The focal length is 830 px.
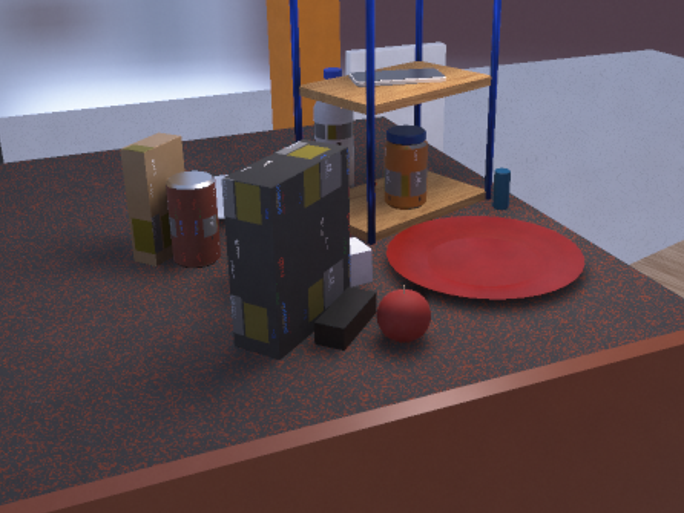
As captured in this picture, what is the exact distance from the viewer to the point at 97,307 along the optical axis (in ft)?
3.469

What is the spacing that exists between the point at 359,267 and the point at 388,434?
1.439 ft

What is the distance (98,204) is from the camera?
1.380 metres

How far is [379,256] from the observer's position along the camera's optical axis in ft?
3.857

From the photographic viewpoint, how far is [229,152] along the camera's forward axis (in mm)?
1621

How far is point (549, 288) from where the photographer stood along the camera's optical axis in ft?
3.430

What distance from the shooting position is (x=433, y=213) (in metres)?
1.290

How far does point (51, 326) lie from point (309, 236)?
34.0cm

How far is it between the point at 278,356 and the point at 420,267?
0.276 metres

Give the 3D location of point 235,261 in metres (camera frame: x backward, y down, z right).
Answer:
(-0.912, 0.005, -0.116)

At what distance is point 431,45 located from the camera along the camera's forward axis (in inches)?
101.31

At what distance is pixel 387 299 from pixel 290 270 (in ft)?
0.388

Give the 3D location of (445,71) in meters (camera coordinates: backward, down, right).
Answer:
(-1.319, -0.298, 0.166)

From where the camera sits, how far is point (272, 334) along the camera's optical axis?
92.5 centimetres

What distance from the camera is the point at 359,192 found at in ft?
4.493

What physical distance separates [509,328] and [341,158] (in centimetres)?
28.4

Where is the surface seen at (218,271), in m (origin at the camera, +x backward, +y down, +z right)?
(-1.142, 0.021, -0.169)
